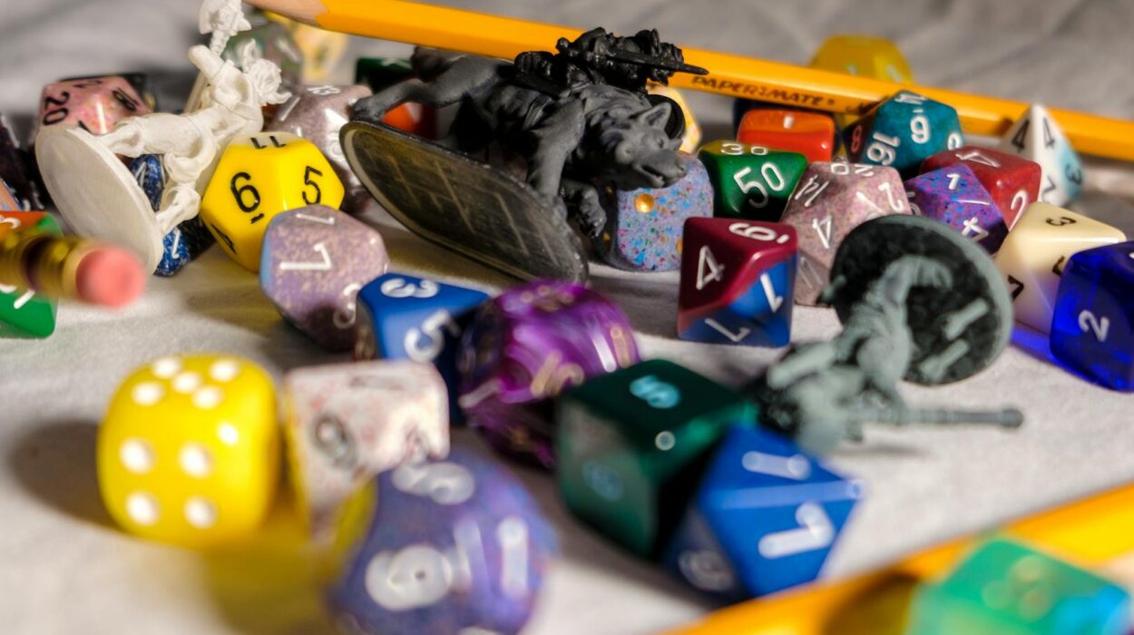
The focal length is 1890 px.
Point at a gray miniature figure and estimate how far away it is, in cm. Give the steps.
Position in the image: (892, 336)
Edges: (783, 431), (984, 252)
Apparent size = √((984 − 783)² + (431 − 252)²) = 269 px
Real size ≈ 2.9 cm
Distance = focal length × real size / apparent size = 1890 × 2.9 / 269 = 20.4 cm
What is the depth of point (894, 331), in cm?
20.3
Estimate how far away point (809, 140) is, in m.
0.269
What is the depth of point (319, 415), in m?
0.186
